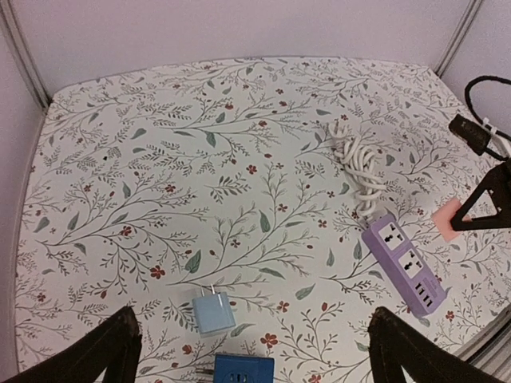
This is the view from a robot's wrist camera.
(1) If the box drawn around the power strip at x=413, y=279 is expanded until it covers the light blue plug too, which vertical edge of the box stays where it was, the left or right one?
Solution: right
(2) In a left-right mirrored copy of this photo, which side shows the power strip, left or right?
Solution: left
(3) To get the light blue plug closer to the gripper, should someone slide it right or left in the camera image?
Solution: right
